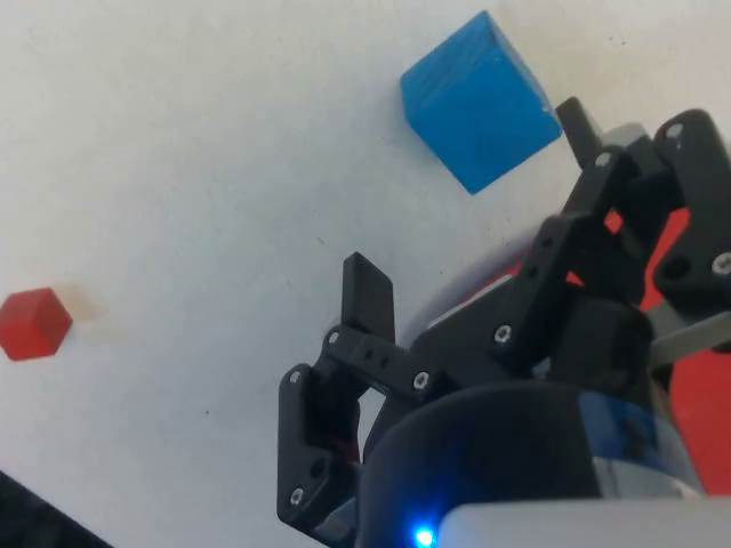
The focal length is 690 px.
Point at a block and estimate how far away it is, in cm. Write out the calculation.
Location: (475, 103)
Endpoints: (435, 49), (518, 164)
Span in the image = √((518 - 435)² + (164 - 49)²) = 142 px
Real span ≈ 6.5 cm
Distance = focal length · real span / span in the image = 690 · 6.5 / 142 = 31.6 cm
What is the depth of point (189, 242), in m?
0.397
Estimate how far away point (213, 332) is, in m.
0.440
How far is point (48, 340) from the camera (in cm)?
40.8
